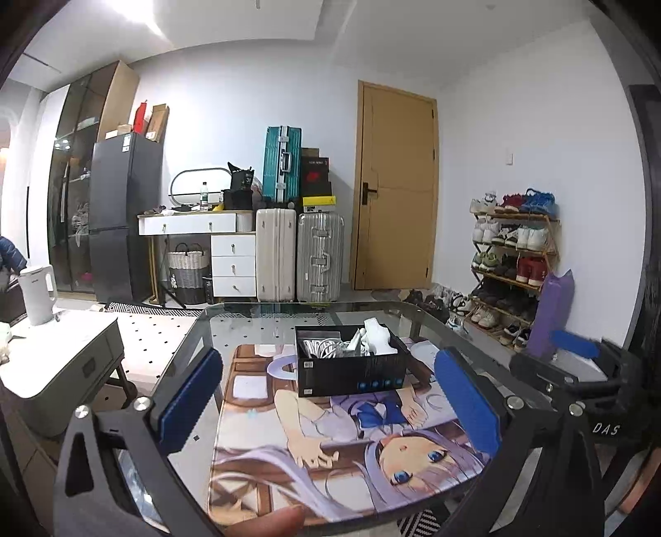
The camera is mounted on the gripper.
1. please estimate depth for the black box at column 351, row 371
In feet, please. Format: JSON
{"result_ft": 1.2}
2. The wooden door at column 396, row 186 or the shoe rack at column 512, row 264, farther from camera? Format: JSON
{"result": "wooden door"}
3. Please identify which of the printed mat at column 330, row 445 and the spot at pixel column 163, row 138 is nearest the camera. Format: JSON
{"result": "printed mat at column 330, row 445"}
4. What's the length of the vector from the printed mat at column 330, row 445 to the black box at column 351, row 371 (feet)? Format: JSON
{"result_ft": 0.4}
